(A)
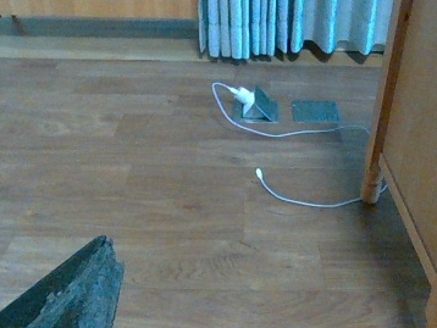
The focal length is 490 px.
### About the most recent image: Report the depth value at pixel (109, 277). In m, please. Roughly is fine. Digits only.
0.10

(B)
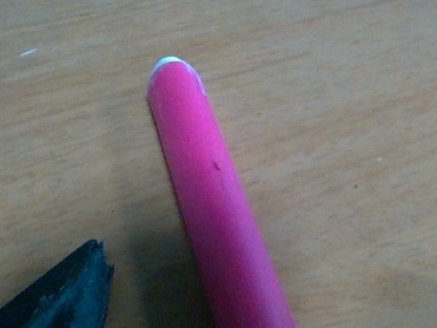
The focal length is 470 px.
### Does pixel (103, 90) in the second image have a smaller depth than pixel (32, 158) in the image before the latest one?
yep

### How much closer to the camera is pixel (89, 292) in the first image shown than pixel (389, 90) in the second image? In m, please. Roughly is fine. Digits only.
0.05

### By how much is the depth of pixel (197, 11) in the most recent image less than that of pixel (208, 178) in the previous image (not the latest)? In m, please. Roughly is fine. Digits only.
0.91

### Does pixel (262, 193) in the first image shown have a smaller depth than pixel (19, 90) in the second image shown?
nope

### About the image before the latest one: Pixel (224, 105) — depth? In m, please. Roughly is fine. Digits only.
1.38

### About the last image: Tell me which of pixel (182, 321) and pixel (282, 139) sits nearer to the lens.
pixel (182, 321)

